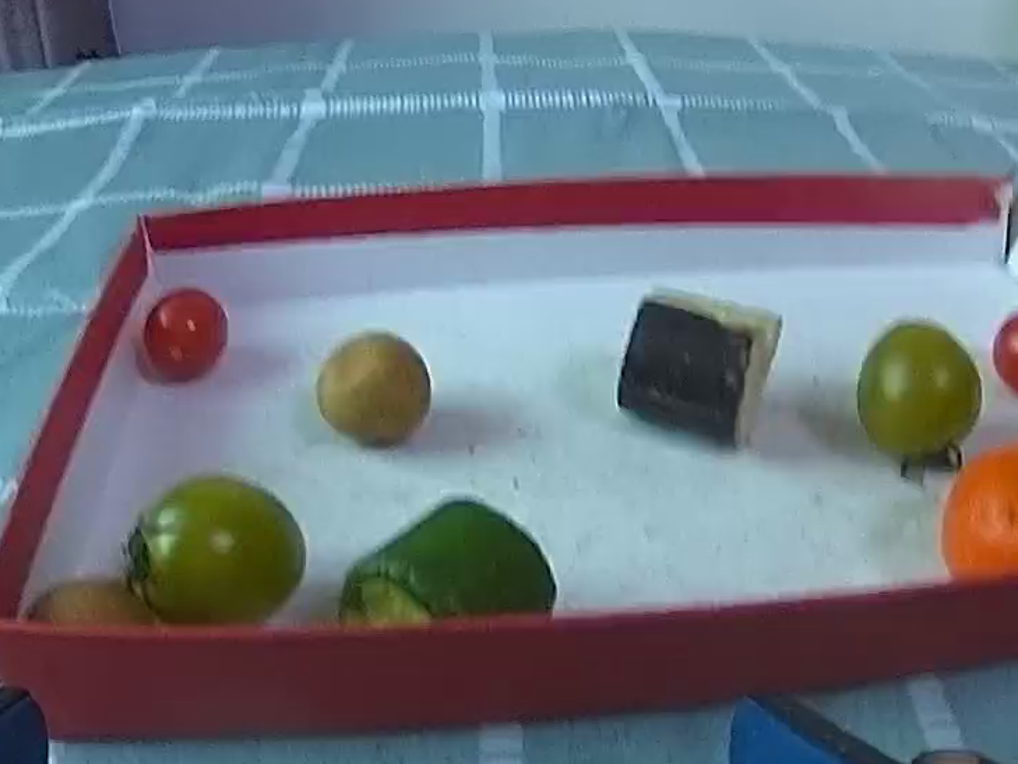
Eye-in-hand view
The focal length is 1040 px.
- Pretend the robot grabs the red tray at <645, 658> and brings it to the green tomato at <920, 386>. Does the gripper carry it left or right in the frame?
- right
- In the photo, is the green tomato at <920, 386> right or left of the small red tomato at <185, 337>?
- right
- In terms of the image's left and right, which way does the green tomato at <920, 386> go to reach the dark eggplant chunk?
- left
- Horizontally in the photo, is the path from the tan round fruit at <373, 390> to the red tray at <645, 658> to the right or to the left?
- right
